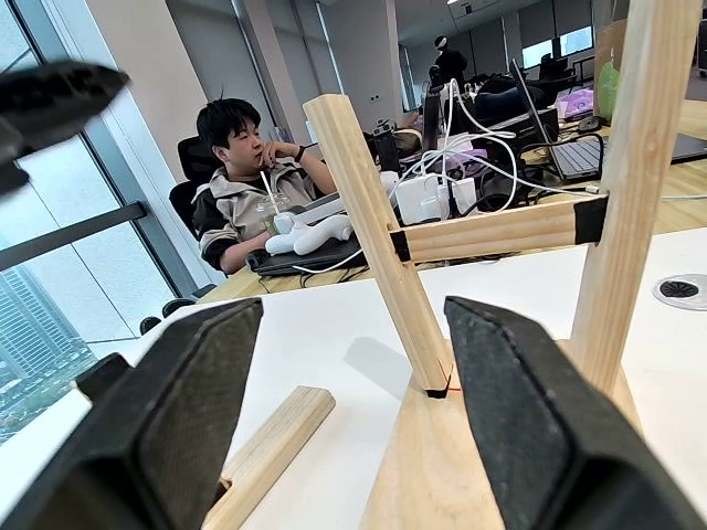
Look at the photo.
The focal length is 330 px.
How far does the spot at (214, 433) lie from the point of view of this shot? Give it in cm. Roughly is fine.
I'd estimate 7 cm.
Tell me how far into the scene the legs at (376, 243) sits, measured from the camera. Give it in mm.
Roughly 222 mm from the viewpoint.
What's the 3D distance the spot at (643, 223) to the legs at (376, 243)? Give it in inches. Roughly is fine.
Somewhere around 5 in.
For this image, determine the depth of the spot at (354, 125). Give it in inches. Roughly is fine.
9 in or so.
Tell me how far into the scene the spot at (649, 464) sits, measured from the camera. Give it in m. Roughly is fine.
The spot at (649, 464) sits about 0.04 m away.
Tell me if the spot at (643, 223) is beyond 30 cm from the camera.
No
